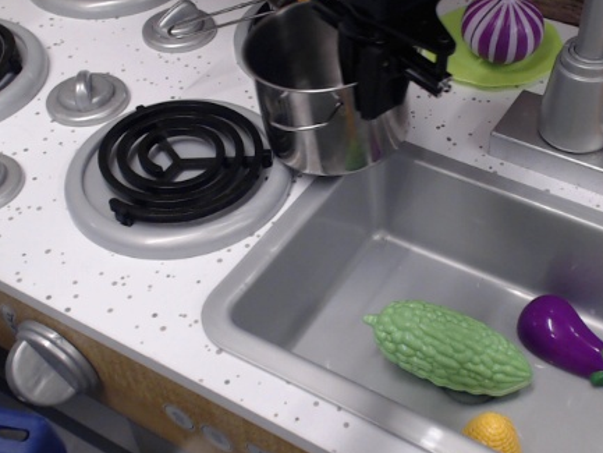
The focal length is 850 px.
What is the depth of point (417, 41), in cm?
40.6
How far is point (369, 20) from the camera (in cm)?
41.8
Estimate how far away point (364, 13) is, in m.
0.418
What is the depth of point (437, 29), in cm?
41.2
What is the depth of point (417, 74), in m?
0.423
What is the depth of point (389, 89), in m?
0.458
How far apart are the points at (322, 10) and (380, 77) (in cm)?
5.7
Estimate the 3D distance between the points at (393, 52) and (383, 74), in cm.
1.3
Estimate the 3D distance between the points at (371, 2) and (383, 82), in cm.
4.3
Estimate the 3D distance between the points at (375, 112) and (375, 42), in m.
0.042
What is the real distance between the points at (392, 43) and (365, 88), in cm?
3.2
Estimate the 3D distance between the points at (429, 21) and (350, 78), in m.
0.063
